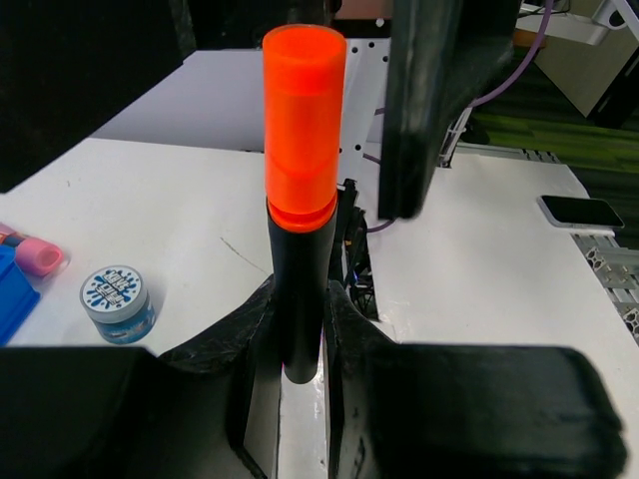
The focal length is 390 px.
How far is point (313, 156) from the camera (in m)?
0.072
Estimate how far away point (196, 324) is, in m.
0.479
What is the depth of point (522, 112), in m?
2.664
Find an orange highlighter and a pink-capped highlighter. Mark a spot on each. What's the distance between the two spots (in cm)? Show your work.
Orange highlighter: at (305, 55), depth ≈ 6.2 cm
Pink-capped highlighter: at (38, 256), depth ≈ 46.9 cm
Difference across the image ≈ 34.1 cm
Depth difference = 46.9 - 6.2 = 40.7 cm
Straight-line distance = sqrt(difference across the image^2 + depth difference^2) = sqrt(34.1^2 + 40.7^2) = 53.1 cm
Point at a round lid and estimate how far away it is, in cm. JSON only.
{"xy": [114, 291], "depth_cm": 41.6}
